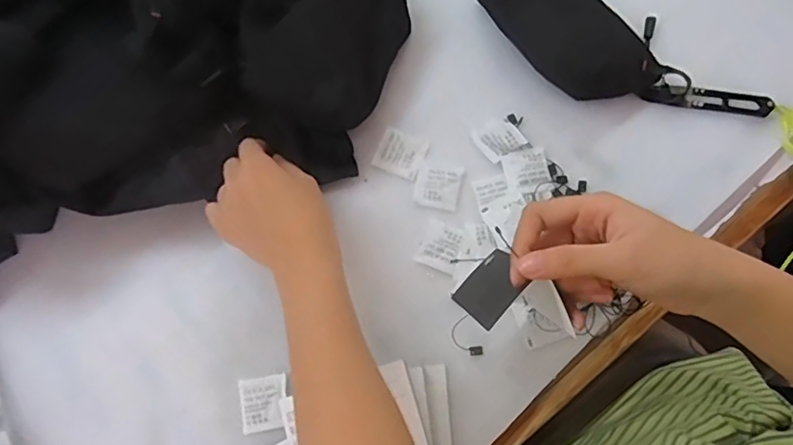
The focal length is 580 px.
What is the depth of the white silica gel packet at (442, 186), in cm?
50.8
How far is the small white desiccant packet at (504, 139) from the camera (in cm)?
51.5
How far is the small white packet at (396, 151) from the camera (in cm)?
51.6
